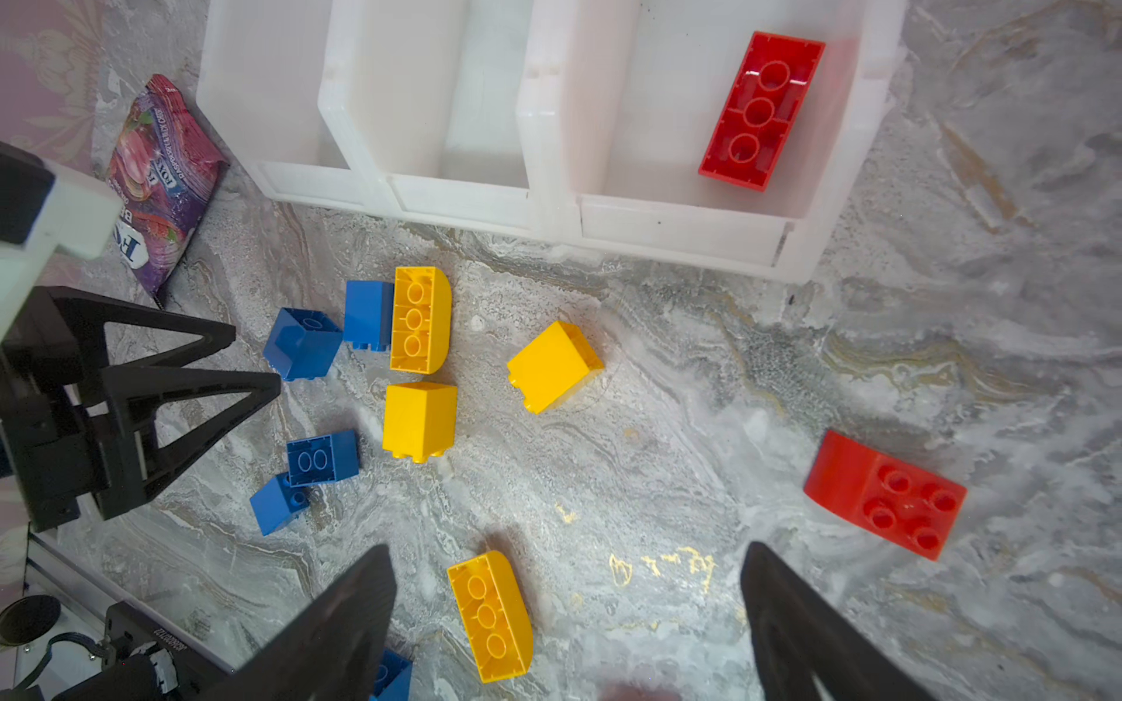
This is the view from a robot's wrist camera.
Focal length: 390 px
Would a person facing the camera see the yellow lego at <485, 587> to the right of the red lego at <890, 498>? yes
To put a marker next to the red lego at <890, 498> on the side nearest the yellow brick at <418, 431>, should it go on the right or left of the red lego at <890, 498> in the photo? left
